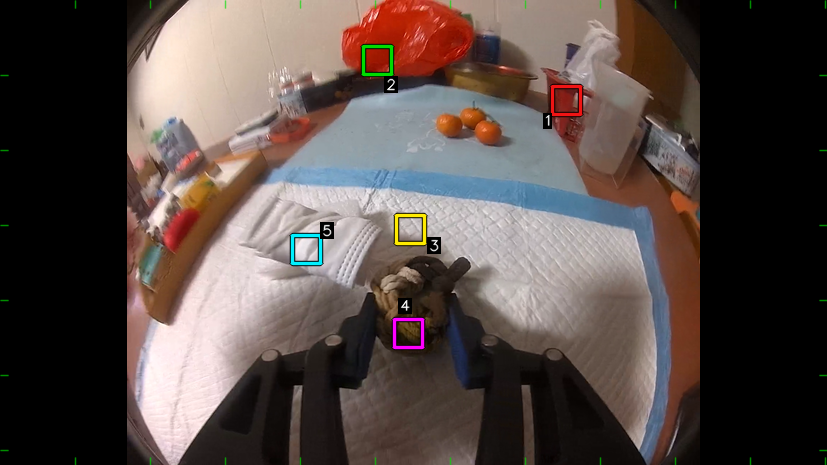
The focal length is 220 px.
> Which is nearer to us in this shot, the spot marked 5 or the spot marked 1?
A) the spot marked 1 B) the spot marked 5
B
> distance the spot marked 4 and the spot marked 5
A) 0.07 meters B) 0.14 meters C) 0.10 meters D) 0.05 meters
A
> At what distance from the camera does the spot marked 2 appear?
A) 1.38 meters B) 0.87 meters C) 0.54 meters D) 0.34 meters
D
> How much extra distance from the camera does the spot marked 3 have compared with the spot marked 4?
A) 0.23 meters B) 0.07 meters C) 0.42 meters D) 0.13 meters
B
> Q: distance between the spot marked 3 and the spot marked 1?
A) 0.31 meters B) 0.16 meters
A
